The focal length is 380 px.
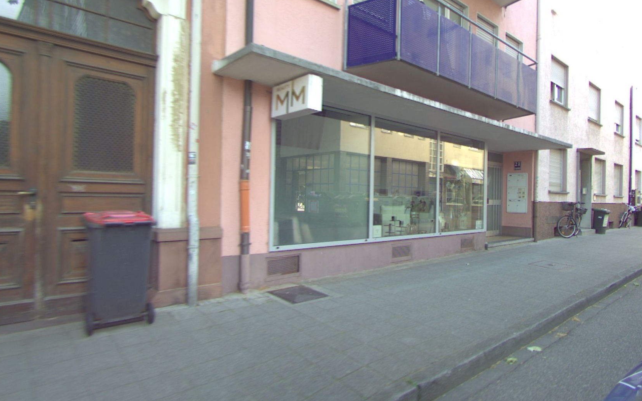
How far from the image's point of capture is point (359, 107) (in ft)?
20.6

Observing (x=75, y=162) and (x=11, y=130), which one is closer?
(x=11, y=130)

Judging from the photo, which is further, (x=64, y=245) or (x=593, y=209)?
(x=593, y=209)

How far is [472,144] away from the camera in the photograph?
1057cm

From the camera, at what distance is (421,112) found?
6.67 metres

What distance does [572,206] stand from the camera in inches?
492

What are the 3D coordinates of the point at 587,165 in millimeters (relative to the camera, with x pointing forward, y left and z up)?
(14448, -10122, 1277)

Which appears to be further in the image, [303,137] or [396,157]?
[396,157]

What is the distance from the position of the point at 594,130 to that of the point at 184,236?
52.4ft

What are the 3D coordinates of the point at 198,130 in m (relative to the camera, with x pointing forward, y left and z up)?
(4.53, 1.45, 0.80)

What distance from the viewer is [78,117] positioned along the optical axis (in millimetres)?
3994

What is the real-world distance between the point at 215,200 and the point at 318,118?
8.03ft

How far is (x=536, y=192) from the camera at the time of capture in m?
11.0

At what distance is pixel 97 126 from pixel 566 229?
1370cm

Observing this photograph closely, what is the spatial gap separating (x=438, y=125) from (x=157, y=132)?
5.50 m

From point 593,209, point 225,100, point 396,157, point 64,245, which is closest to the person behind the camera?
point 64,245

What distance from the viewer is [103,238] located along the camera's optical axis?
3434 millimetres

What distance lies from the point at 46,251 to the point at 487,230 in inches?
338

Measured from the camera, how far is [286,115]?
524 centimetres

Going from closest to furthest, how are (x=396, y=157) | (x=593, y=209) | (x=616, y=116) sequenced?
(x=396, y=157), (x=593, y=209), (x=616, y=116)

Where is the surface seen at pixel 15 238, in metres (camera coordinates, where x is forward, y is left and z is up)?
(3.68, 2.91, -0.35)

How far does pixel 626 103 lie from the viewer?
58.4 feet

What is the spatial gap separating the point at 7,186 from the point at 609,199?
19.4 metres
